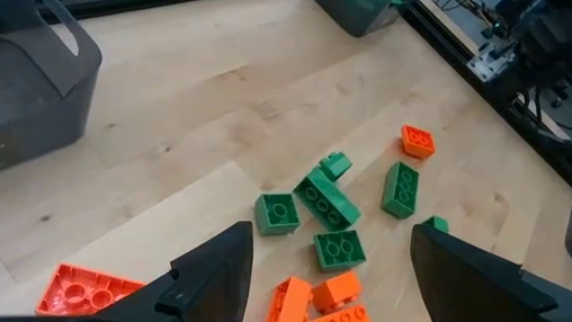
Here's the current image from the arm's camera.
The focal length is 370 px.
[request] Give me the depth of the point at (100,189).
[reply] 0.295 m
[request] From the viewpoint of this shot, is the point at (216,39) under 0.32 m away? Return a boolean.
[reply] false
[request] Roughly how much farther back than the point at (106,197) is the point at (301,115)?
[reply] 0.151 m
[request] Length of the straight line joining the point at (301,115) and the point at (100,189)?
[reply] 0.238 m
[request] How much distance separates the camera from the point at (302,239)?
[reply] 0.349 m
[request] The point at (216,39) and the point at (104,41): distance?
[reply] 0.127 m
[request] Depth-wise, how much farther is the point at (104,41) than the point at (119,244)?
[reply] 0.100 m
